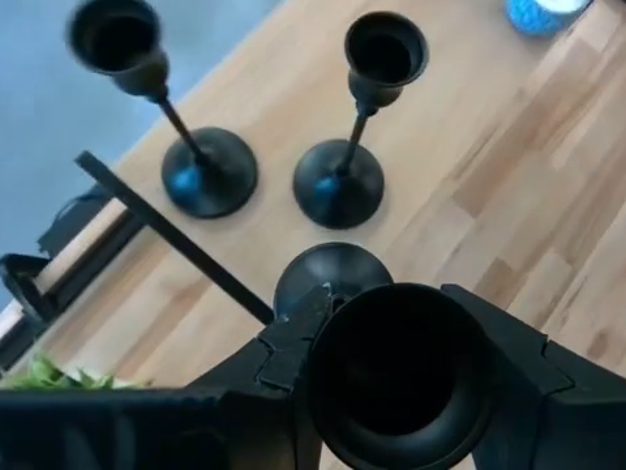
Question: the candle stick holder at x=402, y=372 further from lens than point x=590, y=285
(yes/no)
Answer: no

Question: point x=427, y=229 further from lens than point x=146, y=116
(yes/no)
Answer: no

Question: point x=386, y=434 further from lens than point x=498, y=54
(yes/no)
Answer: no

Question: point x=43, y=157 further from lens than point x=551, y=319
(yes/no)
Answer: yes

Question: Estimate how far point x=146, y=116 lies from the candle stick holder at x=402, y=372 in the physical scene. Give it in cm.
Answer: 147.4 centimeters

